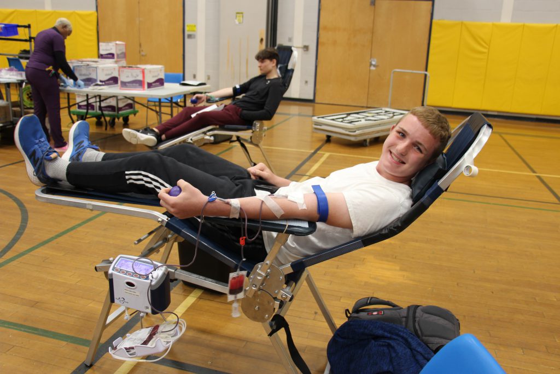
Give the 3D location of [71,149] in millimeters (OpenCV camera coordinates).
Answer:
(-935, -170, 2129)

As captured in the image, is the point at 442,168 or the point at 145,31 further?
the point at 145,31

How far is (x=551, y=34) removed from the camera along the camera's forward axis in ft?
27.7

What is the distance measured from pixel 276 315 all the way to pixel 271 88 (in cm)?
333

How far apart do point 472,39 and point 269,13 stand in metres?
3.90

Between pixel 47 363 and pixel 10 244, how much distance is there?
1.24 m

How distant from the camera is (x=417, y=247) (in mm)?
3059

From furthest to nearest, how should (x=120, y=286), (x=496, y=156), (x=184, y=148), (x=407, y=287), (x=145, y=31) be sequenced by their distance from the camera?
(x=145, y=31)
(x=496, y=156)
(x=407, y=287)
(x=184, y=148)
(x=120, y=286)

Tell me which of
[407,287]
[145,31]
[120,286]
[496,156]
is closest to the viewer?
[120,286]

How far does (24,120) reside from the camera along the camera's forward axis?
1958 millimetres

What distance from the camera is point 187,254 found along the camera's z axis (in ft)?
7.88

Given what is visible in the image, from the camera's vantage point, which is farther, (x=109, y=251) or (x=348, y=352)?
(x=109, y=251)

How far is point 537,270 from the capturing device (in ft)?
9.17

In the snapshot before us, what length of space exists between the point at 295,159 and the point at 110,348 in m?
3.83

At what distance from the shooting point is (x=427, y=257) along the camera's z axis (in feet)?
9.55

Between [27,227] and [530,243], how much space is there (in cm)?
330

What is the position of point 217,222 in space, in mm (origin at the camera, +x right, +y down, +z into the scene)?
(-210, 118, 1591)

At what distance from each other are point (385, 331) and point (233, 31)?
8.90 m

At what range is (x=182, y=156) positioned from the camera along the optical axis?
205 centimetres

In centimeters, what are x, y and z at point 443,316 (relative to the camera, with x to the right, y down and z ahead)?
(65, 52, 189)

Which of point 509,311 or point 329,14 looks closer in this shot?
point 509,311

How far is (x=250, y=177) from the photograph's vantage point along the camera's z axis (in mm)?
2039

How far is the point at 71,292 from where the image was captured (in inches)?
91.0
